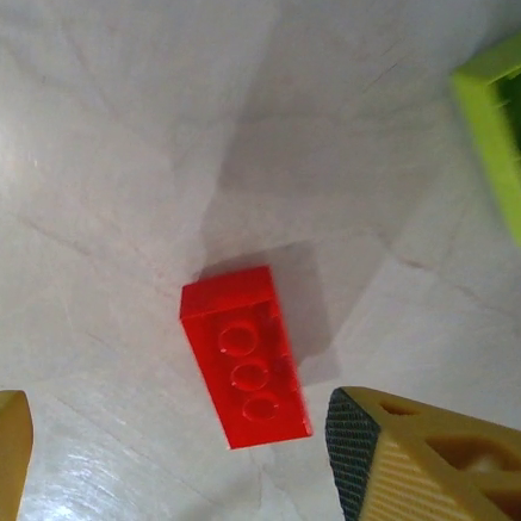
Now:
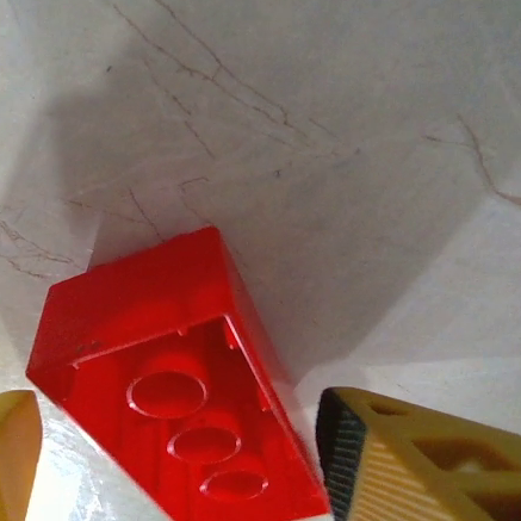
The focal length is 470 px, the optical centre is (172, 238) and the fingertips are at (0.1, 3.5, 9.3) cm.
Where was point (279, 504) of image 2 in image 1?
[281, 427]
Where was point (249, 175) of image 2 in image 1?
[274, 247]
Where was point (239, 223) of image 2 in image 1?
[273, 268]
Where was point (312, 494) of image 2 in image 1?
[300, 420]
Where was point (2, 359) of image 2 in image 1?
[141, 343]
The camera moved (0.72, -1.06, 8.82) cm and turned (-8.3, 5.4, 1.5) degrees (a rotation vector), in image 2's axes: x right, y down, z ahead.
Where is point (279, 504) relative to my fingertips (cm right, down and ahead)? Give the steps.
Match in image 1: (281, 427)
Lens distortion: small
With the camera's turn undone = (281, 427) rotated by (8.3, -5.4, -1.5) degrees = (235, 347)
Disparity in y = 347 − 504 = -157 px
Pixels from centre = 347 − 238 = 109 px
Depth = (focal length × move down − pixels from centre × move ahead) / disparity = (470 × (-1.06) − 109 × 8.82) / (-157) = (-498.2 − 961.38) / (-157) = -1459.58 / (-157) = 9.3 cm
Right of the camera = (x − centre x) × depth / focal length = (279 − 172) × 9.3 / 470 = 2.1 cm
Down from the camera = (y − centre y) × depth / focal length = (504 − 238) × 9.3 / 470 = 5.3 cm
Offset = (right, down, depth) − fingertips = (2.1, 5.3, 9.3) − (0.1, 3.5, 9.3) = (2.0, 1.8, 0.0) cm
Between the fingers? maybe
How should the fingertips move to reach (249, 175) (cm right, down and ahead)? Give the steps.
Match in image 1: (274, 247)
Lens distortion: small
With the camera's turn undone = (274, 247) rotated by (8.3, -5.4, -1.5) degrees = (228, 177)
Disparity in x = 228 − 249 = -21 px
Pixels from centre = 228 − 172 = 56 px
Depth = (focal length × move right − pixels from centre × move ahead) / disparity = (470 × 0.72 − 56 × 8.82) / (-21) = (338.4 − 493.92) / (-21) = -155.52 / (-21) = 7.4 cm
Right of the camera = (x − centre x) × depth / focal length = (249 − 172) × 7.4 / 470 = 1.2 cm
Down from the camera = (y − centre y) × depth / focal length = (175 − 238) × 7.4 / 470 = -1.0 cm
Offset = (right, down, depth) − fingertips = (1.2, -1.0, 7.4) − (0.1, 3.5, 9.3) = (1.1, -4.5, -1.9) cm
Between the fingers? no
